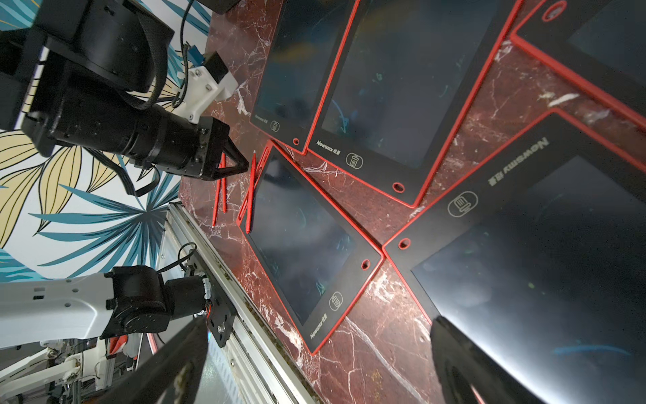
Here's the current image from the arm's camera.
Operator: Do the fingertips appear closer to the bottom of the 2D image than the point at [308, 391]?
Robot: No.
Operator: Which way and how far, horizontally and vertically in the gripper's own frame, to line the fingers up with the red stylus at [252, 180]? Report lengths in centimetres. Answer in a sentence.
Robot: It's 10.2cm left and 4.3cm down.
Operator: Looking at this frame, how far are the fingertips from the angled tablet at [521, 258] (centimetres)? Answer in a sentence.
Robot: It's 13.7cm.
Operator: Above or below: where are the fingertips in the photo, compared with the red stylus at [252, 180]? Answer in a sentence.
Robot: In the photo, the fingertips are below the red stylus at [252, 180].
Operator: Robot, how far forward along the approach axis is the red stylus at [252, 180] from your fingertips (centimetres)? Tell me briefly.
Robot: Estimated 25.8cm.
